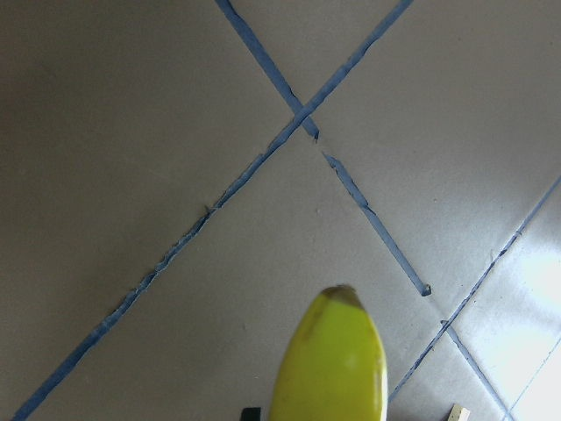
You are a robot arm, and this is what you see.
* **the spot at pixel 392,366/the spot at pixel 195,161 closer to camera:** spot at pixel 195,161
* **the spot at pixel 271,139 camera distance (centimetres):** 32.8
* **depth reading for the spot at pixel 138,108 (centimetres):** 26.8
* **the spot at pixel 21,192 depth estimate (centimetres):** 24.7
